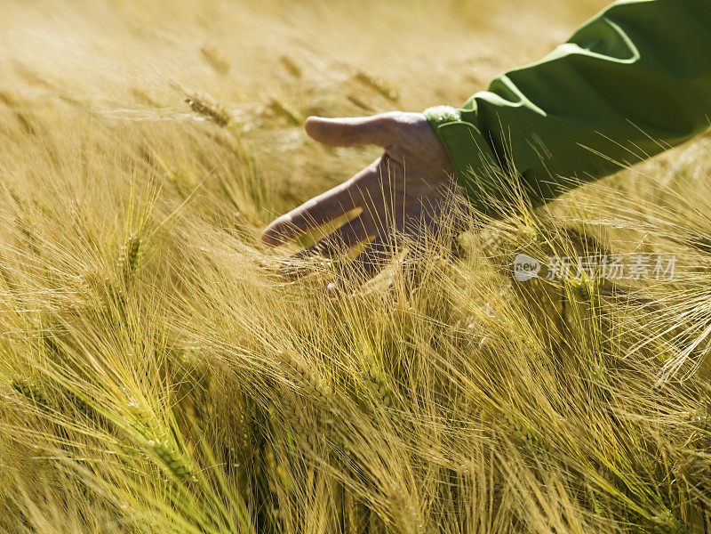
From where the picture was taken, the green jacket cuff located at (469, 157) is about 0.574 meters away.
